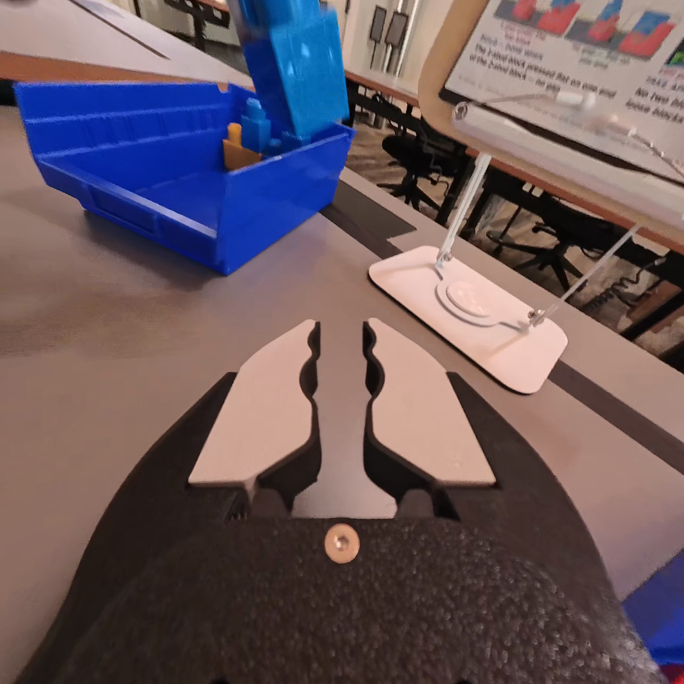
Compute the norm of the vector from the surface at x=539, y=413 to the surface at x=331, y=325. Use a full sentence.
The distance separating the surface at x=539, y=413 and the surface at x=331, y=325 is roughly 8.3 inches.
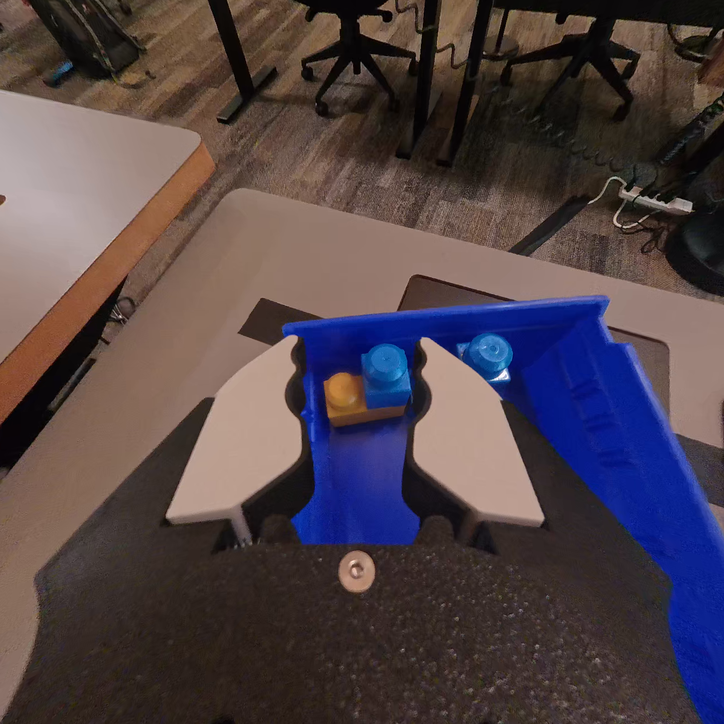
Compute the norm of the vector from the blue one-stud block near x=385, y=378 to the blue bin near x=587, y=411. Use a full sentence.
The distance separating the blue one-stud block near x=385, y=378 and the blue bin near x=587, y=411 is roughly 5.5 inches.
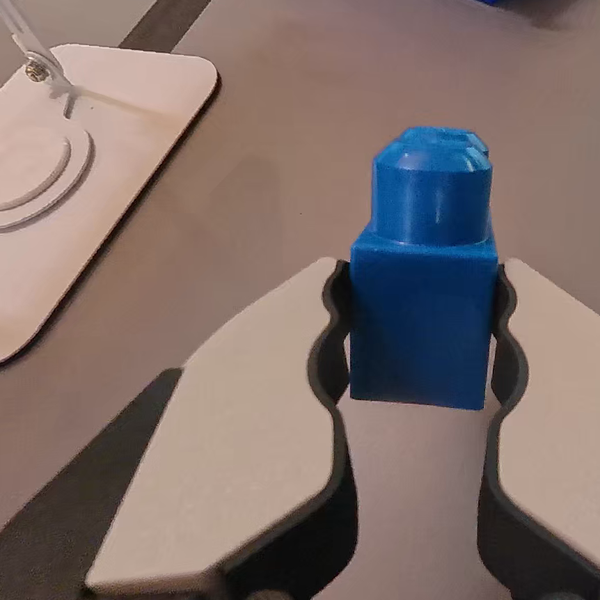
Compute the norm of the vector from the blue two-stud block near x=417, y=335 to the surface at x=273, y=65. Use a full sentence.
The distance separating the blue two-stud block near x=417, y=335 and the surface at x=273, y=65 is roughly 11.6 inches.
